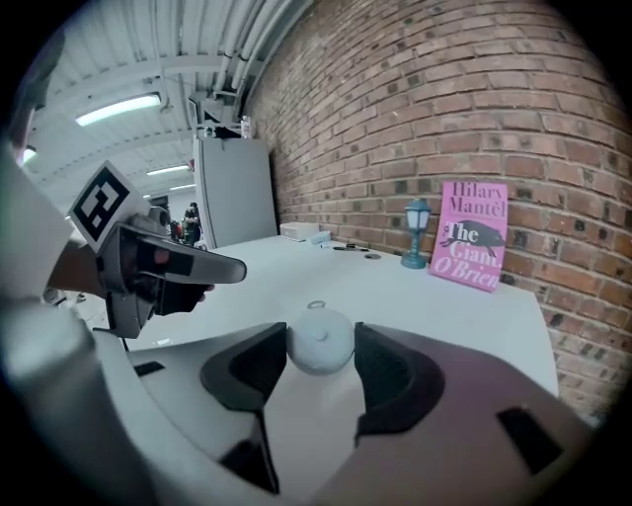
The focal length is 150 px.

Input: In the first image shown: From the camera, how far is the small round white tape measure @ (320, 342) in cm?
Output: 9.1
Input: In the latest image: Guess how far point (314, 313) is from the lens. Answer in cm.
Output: 10.4
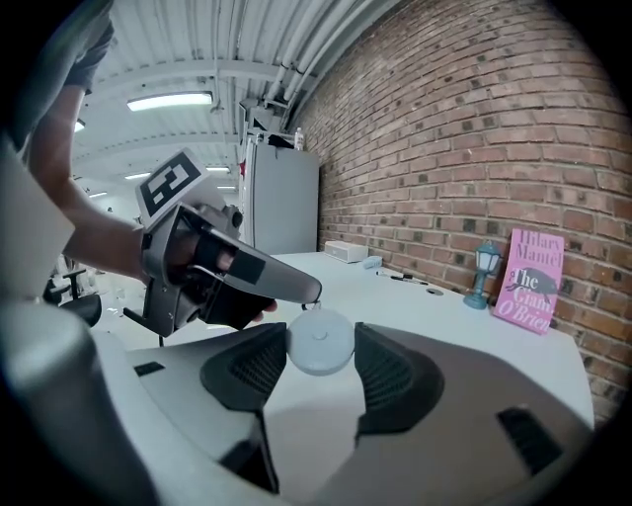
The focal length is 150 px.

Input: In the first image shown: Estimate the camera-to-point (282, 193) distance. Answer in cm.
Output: 110.6
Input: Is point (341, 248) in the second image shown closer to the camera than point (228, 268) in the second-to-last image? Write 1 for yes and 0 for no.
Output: 0
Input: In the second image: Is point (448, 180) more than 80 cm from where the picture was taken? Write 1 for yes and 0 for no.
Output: 0
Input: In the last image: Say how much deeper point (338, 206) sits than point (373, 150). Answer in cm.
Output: 33.8
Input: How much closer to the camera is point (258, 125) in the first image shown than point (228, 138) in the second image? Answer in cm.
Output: 111.6
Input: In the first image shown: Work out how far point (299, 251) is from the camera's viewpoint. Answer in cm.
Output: 61.3
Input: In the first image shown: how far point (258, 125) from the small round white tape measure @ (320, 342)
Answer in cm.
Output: 194.4
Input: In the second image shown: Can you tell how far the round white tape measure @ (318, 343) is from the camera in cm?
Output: 8.9
